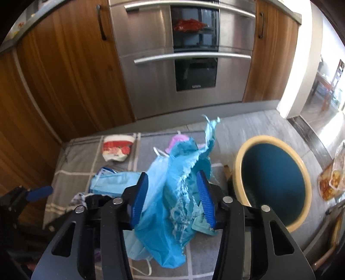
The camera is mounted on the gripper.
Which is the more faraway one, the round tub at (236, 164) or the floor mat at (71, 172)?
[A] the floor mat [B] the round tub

A

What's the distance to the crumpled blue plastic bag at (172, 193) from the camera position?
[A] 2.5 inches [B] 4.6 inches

B

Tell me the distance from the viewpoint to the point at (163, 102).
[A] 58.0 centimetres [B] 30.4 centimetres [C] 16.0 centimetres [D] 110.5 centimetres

A

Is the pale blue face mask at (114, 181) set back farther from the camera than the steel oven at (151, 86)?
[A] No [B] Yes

A

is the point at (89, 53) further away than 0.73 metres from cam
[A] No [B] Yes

A

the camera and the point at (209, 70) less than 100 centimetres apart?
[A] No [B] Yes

B

